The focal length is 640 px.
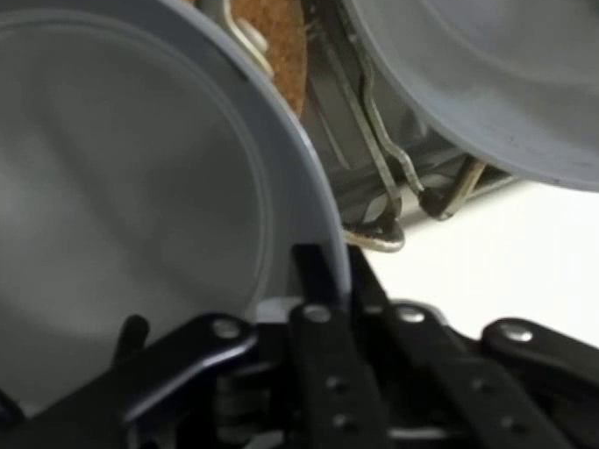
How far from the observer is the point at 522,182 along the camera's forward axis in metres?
0.307

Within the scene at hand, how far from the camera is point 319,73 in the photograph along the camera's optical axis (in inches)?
11.24

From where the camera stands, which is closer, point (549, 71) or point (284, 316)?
point (284, 316)

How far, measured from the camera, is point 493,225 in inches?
12.41

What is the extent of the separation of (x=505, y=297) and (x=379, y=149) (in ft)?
0.325

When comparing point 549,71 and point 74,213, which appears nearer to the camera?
point 74,213

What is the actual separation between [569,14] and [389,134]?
0.087 m

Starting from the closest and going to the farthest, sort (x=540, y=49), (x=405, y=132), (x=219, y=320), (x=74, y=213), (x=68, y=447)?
(x=68, y=447) < (x=219, y=320) < (x=74, y=213) < (x=540, y=49) < (x=405, y=132)

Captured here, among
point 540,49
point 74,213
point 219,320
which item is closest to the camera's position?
point 219,320

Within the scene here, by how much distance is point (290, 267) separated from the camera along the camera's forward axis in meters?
0.181

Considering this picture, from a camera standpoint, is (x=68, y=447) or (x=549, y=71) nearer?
(x=68, y=447)

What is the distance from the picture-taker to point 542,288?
0.330 meters

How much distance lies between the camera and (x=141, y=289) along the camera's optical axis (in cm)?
21.8

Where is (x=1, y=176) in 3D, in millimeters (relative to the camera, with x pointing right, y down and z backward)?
(-97, -16, -198)

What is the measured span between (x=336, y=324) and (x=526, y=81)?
0.507ft

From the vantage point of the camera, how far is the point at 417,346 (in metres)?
0.120

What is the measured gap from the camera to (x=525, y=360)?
120 millimetres

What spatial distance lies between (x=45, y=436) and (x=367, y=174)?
235 mm

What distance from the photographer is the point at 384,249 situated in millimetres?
289

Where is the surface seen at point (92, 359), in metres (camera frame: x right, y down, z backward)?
(-0.072, 0.047, -0.217)

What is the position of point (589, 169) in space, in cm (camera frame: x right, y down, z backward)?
(9.3, -1.8, -22.5)

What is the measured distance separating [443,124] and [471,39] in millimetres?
46

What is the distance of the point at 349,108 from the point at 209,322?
0.623 ft
